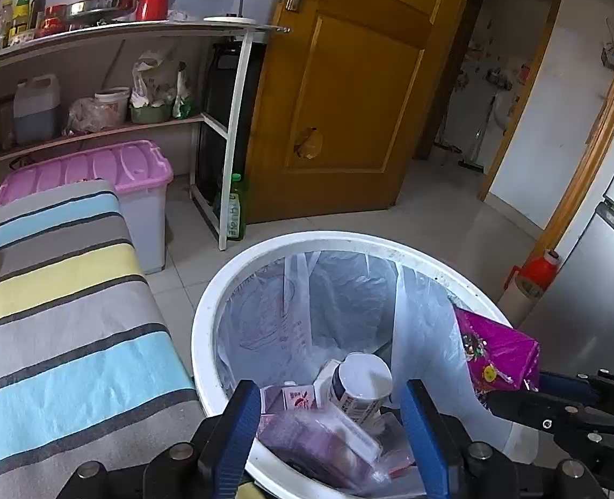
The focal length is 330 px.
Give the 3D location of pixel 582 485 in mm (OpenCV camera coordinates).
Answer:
(65, 53, 42)

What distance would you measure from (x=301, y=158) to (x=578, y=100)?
6.350ft

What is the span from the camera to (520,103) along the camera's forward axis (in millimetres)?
1845

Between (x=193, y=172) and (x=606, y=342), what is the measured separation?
4.842 feet

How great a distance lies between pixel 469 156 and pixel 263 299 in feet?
11.667

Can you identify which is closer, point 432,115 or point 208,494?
point 208,494

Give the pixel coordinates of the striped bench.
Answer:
[42, 355]

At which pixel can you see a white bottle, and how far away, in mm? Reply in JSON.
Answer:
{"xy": [359, 387], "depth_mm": 242}

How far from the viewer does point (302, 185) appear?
1287 mm

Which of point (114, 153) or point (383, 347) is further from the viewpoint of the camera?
point (114, 153)

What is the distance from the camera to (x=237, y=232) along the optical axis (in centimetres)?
113.3

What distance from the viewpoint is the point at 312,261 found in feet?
0.965

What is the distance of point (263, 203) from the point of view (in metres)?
1.240

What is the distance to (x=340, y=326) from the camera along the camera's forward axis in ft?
1.122

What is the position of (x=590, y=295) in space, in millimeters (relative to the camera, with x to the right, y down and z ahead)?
(560, 66, 474)

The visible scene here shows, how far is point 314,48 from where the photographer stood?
964 mm

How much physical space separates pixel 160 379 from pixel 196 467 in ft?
0.335

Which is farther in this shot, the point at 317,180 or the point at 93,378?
the point at 317,180

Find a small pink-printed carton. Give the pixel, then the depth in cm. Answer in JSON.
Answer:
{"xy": [291, 398], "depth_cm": 24.6}

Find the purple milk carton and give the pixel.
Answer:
(305, 441)

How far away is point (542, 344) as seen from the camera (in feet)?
1.882
